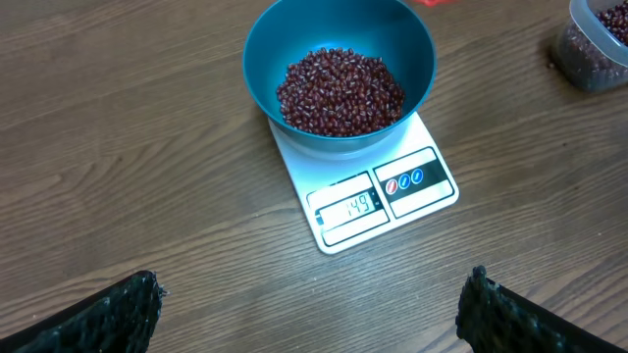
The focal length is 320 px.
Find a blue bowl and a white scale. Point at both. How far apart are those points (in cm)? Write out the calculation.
Blue bowl: pixel (378, 27), depth: about 32.5 cm
White scale: pixel (369, 189), depth: about 32.0 cm
Gap in the image plane: about 16.6 cm
Depth gap = 32.5 - 32.0 = 0.5 cm
Total distance = sqrt(gap in the image plane^2 + depth gap^2) = sqrt(16.6^2 + 0.5^2) = 16.6 cm
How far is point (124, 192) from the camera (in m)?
0.347
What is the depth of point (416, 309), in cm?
29.7
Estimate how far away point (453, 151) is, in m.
0.352
